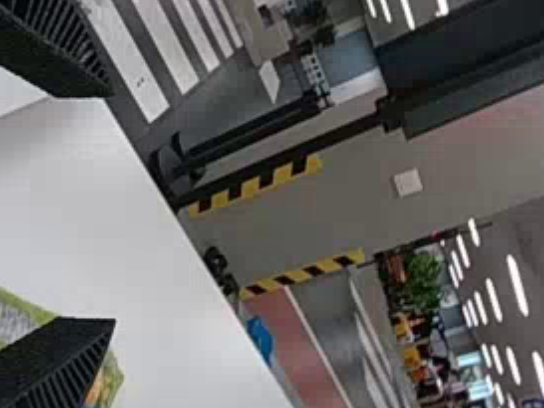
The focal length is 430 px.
i need the depth for pixel (264, 192)
A rough figure will do.

2.4 m

Distance from camera: which is greater, pixel (315, 2) or pixel (58, 136)?

Pixel (315, 2)

How distant is pixel (232, 64) from pixel (264, 192)? A rough figure will do.

2.9 m

Depth of pixel (232, 64) from the viewer? A rough figure will do.

4.9 m

